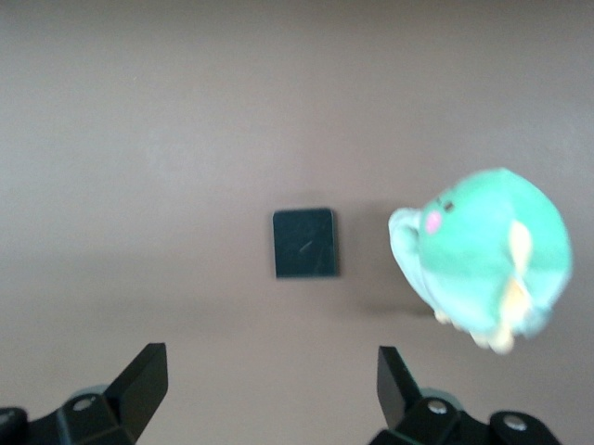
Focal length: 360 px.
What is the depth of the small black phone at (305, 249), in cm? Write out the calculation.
Real span ≈ 8.3 cm
Endpoints: (304, 209), (307, 277)
Span in pixels = √((307 - 304)² + (277 - 209)²) = 68 px
Distance from the camera = focal length · real span / span in pixels = 360 · 8.3 / 68 = 43.9 cm
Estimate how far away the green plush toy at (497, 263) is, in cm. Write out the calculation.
Real span ≈ 11.7 cm
Endpoints: (442, 193), (545, 324)
Span in pixels = √((545 - 442)² + (324 - 193)²) = 167 px
Distance from the camera = focal length · real span / span in pixels = 360 · 11.7 / 167 = 25.2 cm
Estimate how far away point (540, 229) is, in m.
0.240
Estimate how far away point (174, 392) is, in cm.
47.5
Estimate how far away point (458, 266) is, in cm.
25.7
